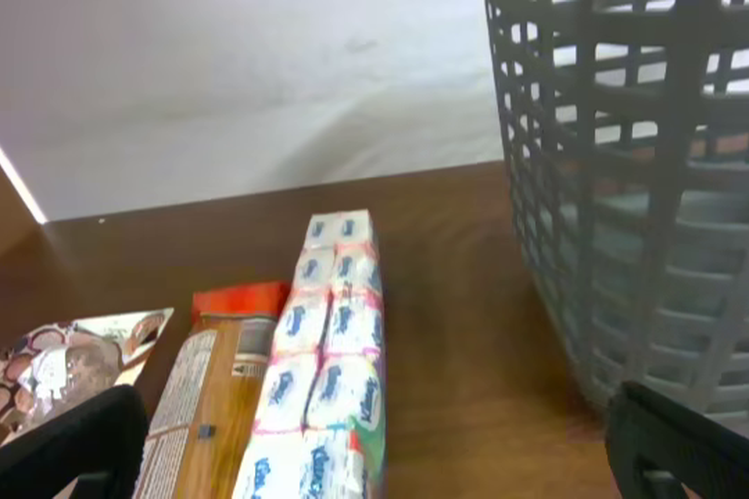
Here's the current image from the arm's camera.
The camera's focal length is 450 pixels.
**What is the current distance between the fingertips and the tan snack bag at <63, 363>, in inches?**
It's 12.4 in.

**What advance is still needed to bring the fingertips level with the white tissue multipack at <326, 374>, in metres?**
Estimated 0.118 m.

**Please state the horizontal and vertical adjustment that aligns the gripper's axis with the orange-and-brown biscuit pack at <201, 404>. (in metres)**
It's 0.117 m to the left and 0.136 m down in the gripper's frame.

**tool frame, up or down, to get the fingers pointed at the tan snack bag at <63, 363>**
In the gripper frame, the vertical direction toward the tan snack bag at <63, 363> is down.

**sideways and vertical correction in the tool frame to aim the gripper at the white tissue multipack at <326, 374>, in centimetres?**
Aligning the claw with the white tissue multipack at <326, 374> in the tool frame takes 3.4 cm to the left and 9.5 cm down.

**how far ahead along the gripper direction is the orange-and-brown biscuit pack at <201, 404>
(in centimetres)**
About 13.7 cm.

